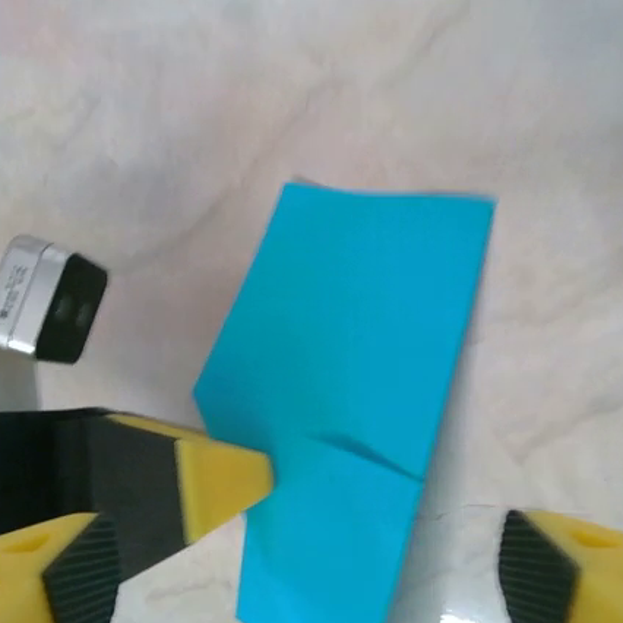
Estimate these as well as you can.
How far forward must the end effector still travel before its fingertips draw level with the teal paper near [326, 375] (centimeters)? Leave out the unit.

13.5

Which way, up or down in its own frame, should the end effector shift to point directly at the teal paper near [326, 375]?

down

